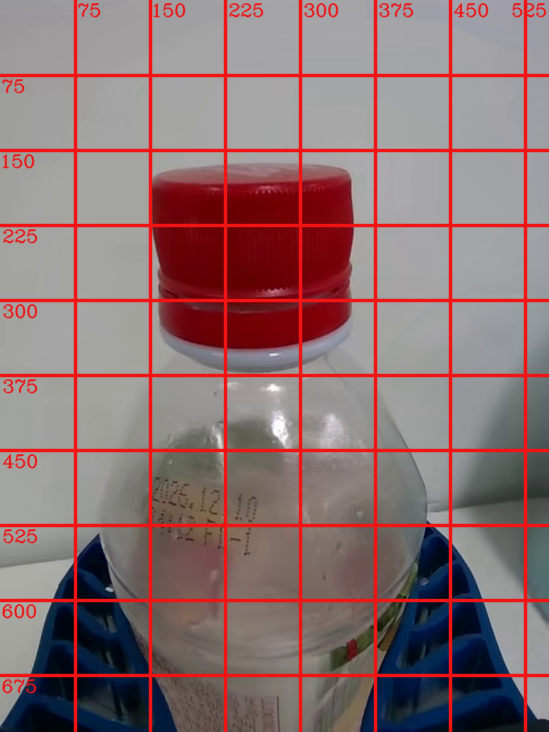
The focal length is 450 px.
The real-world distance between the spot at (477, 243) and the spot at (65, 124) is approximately 21.2 cm.
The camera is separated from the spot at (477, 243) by 24.8 cm.
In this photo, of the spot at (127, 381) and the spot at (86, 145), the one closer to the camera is the spot at (86, 145).
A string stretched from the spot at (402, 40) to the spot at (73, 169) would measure 15.2 cm.
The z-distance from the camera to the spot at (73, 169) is 19.5 cm.
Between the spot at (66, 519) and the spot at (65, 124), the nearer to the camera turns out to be the spot at (65, 124).
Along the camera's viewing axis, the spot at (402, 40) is 19.0 cm out.
